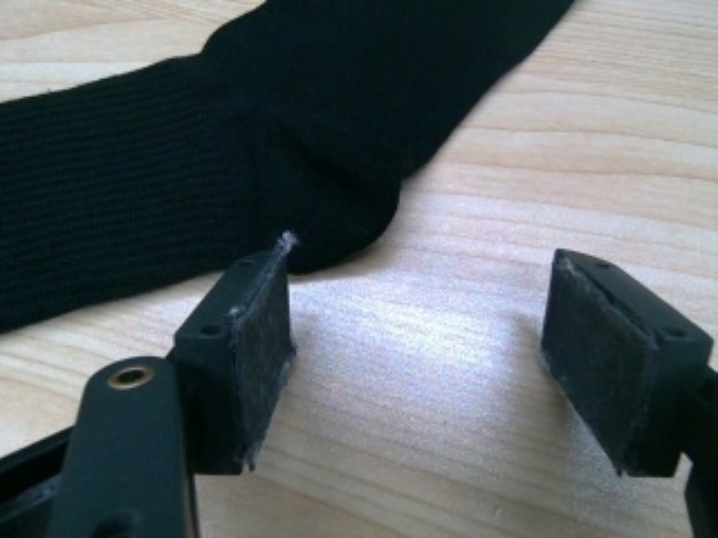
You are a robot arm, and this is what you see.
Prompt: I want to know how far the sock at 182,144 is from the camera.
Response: It's roughly 130 millimetres from the lens.

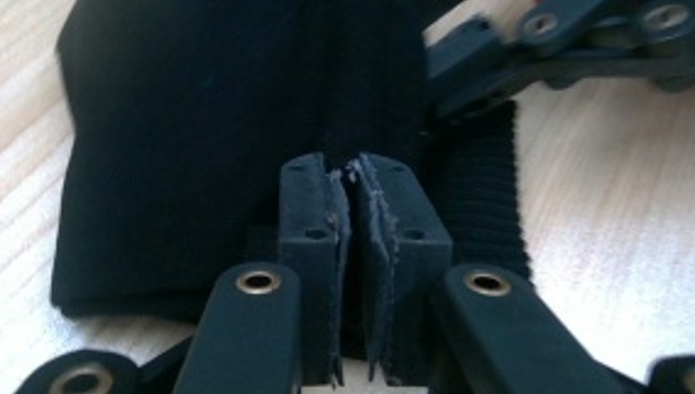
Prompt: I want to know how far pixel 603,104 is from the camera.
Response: It's roughly 173 millimetres from the lens.

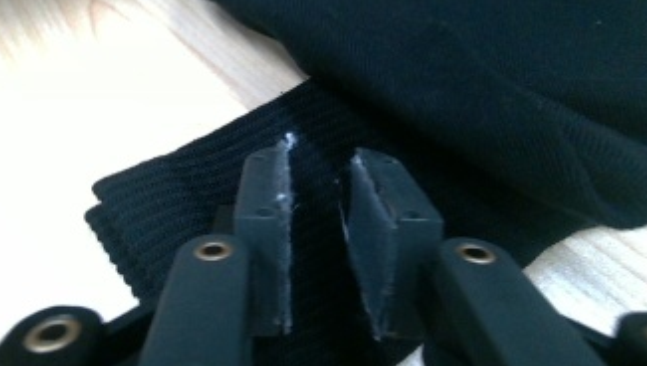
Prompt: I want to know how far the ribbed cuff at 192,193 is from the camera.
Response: It's roughly 101 millimetres from the lens.

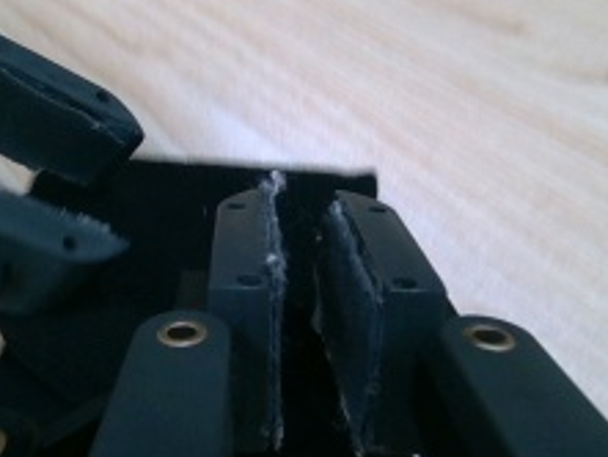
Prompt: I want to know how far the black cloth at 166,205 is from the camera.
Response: It's roughly 157 millimetres from the lens.

